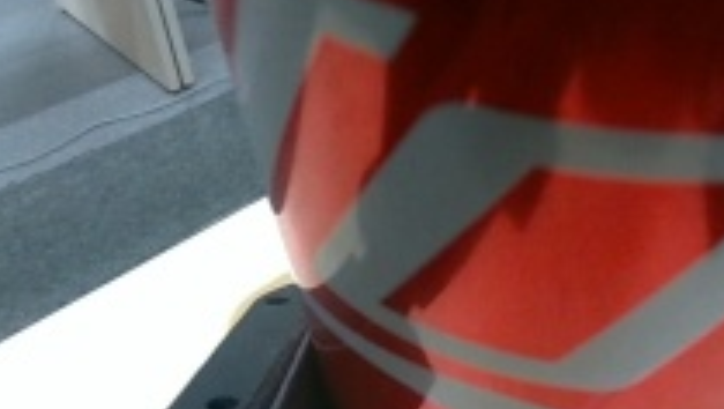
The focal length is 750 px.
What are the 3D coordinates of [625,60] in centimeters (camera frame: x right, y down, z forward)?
(1.4, -0.7, 3.8)

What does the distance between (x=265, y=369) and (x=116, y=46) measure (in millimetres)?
1945

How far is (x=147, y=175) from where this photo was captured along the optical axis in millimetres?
1561

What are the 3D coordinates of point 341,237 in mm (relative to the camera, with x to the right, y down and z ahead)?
(-1, 3, 58)

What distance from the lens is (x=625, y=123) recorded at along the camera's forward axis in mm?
40

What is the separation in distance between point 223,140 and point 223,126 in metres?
0.047

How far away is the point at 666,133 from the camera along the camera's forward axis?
0.040m

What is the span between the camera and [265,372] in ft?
0.260

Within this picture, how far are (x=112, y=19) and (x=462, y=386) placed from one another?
1.905 meters

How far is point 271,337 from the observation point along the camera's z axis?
0.286 ft

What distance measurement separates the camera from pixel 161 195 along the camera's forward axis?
1511 mm

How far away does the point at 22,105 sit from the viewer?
5.819 ft

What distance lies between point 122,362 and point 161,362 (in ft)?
0.062

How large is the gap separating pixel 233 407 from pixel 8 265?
1.455 metres

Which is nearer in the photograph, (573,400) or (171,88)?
(573,400)

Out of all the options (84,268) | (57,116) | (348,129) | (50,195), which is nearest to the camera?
(348,129)

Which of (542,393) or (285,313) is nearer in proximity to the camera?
(542,393)

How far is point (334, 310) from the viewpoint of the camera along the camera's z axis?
0.217 feet

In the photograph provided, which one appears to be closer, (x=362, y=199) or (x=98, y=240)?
(x=362, y=199)

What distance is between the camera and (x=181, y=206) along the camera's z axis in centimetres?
148.4

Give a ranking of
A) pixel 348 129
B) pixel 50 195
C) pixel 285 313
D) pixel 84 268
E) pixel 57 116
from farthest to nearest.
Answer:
pixel 57 116 → pixel 50 195 → pixel 84 268 → pixel 285 313 → pixel 348 129

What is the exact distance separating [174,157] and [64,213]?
23.0 cm

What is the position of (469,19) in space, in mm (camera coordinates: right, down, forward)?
(6, -10, 40)
